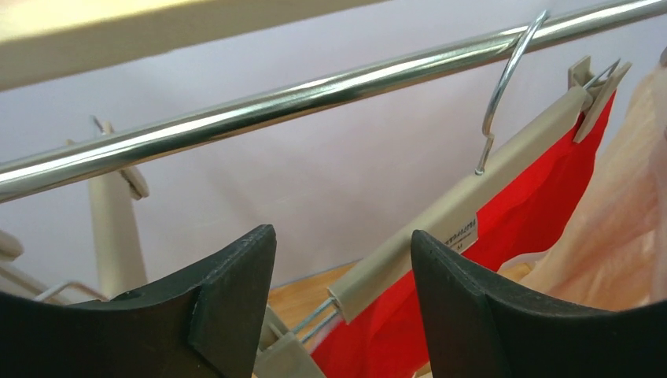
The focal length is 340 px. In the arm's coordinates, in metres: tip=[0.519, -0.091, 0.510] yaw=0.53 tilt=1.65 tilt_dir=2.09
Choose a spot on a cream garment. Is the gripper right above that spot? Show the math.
Cream garment: at (601, 271)
Spot straight below the gripper: (337, 234)
Offset right in the picture ≈ 0.187 m
Offset up in the picture ≈ 0.048 m, after correcting for the viewing angle (in raw pixels, the point is below the landing spot)
Picture right, in the arm's axes = (cos(yaw), sin(yaw)) = (cos(0.53), sin(0.53)) = (0.863, 0.506)
Picture up, in the arm's axes = (-sin(yaw), cos(yaw)) = (-0.506, 0.863)
Move = offset right × picture right + offset up × picture up = 0.187 × (0.863, 0.506) + 0.048 × (-0.506, 0.863) = (0.137, 0.136) m
Goal = tip + move = (0.519, -0.091) + (0.137, 0.136) = (0.656, 0.045) m
Distance to move = √(0.137² + 0.136²) = 0.193 m
Lined up (within 0.02 m)? 0.193 ≥ 0.02, so no
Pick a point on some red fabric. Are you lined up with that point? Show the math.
Red fabric: at (374, 348)
Spot straight below the gripper: (337, 234)
Offset right in the picture ≈ 0.012 m
Offset up in the picture ≈ -0.019 m
Picture right, in the arm's axes = (cos(yaw), sin(yaw)) = (cos(0.53), sin(0.53)) = (0.863, 0.506)
Picture up, in the arm's axes = (-sin(yaw), cos(yaw)) = (-0.506, 0.863)
Move = offset right × picture right + offset up × picture up = 0.012 × (0.863, 0.506) + (-0.019) × (-0.506, 0.863) = (0.020, -0.010) m
Goal = tip + move = (0.519, -0.091) + (0.020, -0.010) = (0.539, -0.101) m
Distance to move = √(0.020² + (-0.010)²) = 0.022 m
Lined up (within 0.02 m)? 0.022 ≥ 0.02, so no
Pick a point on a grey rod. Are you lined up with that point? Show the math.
Grey rod: at (45, 171)
Spot straight below the gripper: (337, 234)
Offset right in the picture ≈ -0.068 m
Offset up in the picture ≈ -0.027 m, after correcting for the viewing angle (in raw pixels, the point is above the landing spot)
Picture right, in the arm's axes = (cos(yaw), sin(yaw)) = (cos(0.53), sin(0.53)) = (0.863, 0.506)
Picture up, in the arm's axes = (-sin(yaw), cos(yaw)) = (-0.506, 0.863)
Move = offset right × picture right + offset up × picture up = -0.068 × (0.863, 0.506) + (-0.027) × (-0.506, 0.863) = (-0.045, -0.058) m
Goal = tip + move = (0.519, -0.091) + (-0.045, -0.058) = (0.474, -0.149) m
Distance to move = √((-0.045)² + (-0.058)²) = 0.073 m
Lined up (within 0.02 m)? 0.073 ≥ 0.02, so no
